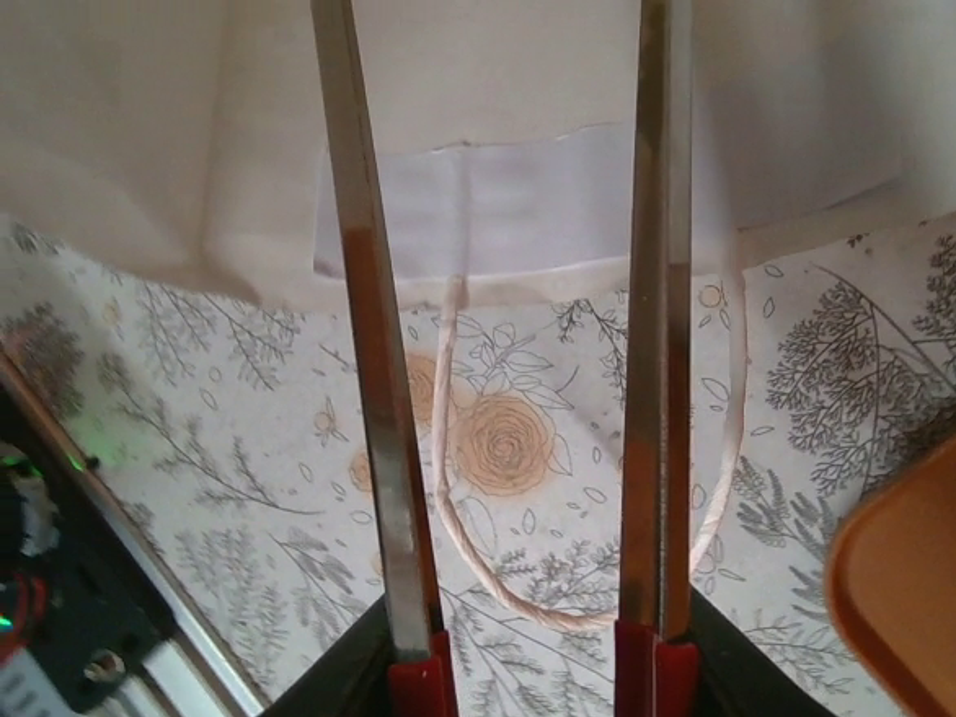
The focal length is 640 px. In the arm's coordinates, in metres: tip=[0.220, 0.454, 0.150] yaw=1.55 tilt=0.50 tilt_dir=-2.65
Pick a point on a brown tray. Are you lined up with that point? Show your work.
Brown tray: at (955, 603)
Spot straight below the gripper: (537, 609)
Gap right in the image ≈ 0.103 m
Gap up in the image ≈ -0.041 m
Image right, in the arm's axes = (cos(yaw), sin(yaw)) = (cos(1.55), sin(1.55)) = (0.021, 1.000)
Image up, in the arm's axes = (-sin(yaw), cos(yaw)) = (-1.000, 0.021)
Move = gap right × image right + gap up × image up = 0.103 × (0.021, 1.000) + (-0.041) × (-1.000, 0.021) = (0.043, 0.102) m
New position = tip + move = (0.220, 0.454) + (0.043, 0.102) = (0.263, 0.556) m
Length of the move = √(0.043² + 0.102²) = 0.111 m
Lined up (within 0.02 m)? 0.111 ≥ 0.02, so no
